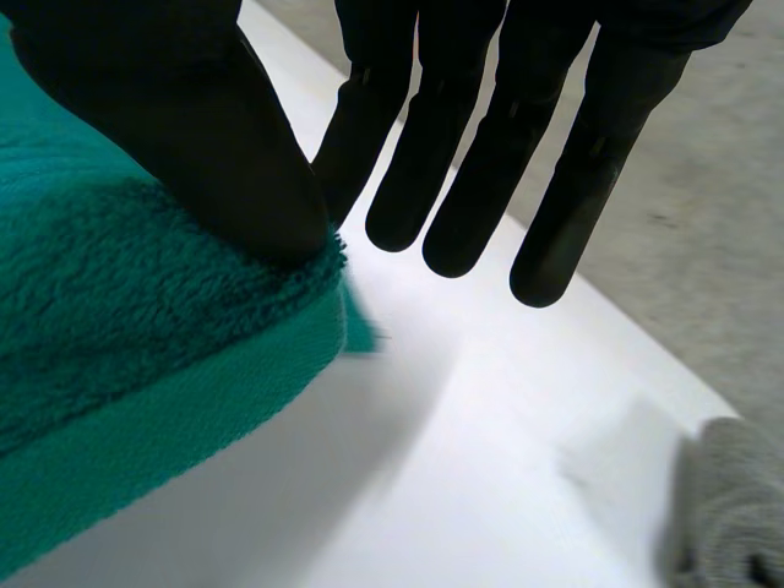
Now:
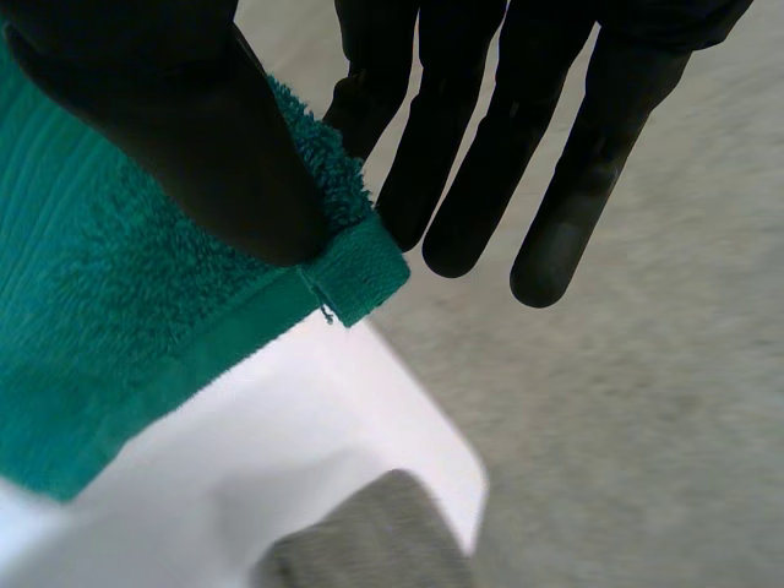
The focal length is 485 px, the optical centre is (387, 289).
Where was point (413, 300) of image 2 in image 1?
[619, 221]
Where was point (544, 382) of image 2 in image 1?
out of view
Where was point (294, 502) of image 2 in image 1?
[634, 473]
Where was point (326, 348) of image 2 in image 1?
hidden
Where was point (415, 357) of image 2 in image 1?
[628, 290]
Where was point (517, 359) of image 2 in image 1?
[778, 269]
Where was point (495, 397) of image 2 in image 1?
[746, 323]
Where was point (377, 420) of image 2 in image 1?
[633, 365]
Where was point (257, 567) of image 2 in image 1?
[656, 569]
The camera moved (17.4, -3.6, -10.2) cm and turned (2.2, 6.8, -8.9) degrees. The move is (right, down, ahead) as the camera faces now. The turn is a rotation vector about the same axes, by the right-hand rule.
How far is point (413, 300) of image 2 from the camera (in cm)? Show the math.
Same point in image 1: (619, 221)
Lens distortion: small
Corrected for the turn = (619, 221) rotated by (-2.2, -6.8, 8.9) degrees = (557, 273)
Disparity in x = 557 - 413 = 144 px
Pixels from centre = 557 - 387 = 170 px
Depth = (focal length * move right - pixels from centre * move ahead) / disparity = (485 * 17.4 - 170 * (-10.2)) / 144 = (8439 - (-1734)) / 144 = 10173 / 144 = 70.6 cm
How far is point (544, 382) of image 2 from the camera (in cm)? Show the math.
Same point in image 1: out of view, so can't triangulate
Depth by eye ~ 64.4 cm
